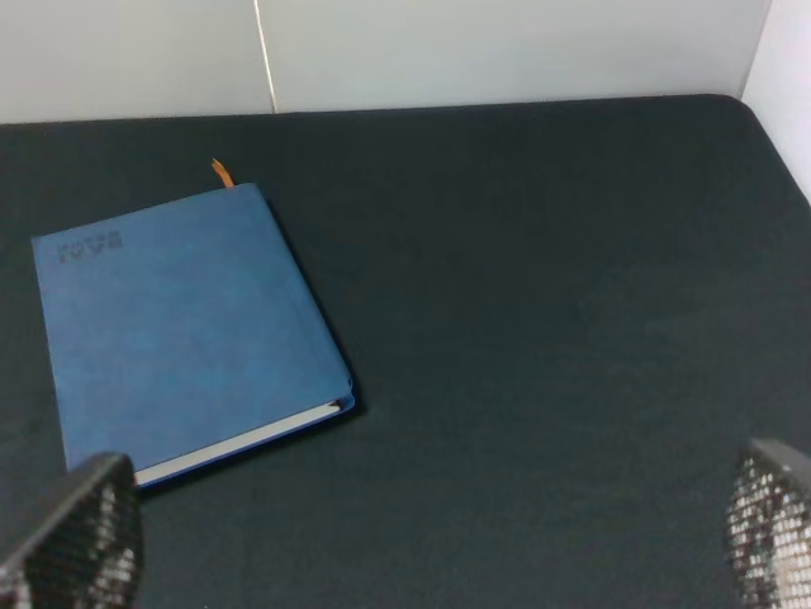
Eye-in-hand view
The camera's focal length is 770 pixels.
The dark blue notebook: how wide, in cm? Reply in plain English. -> Looks like 15.4 centimetres.
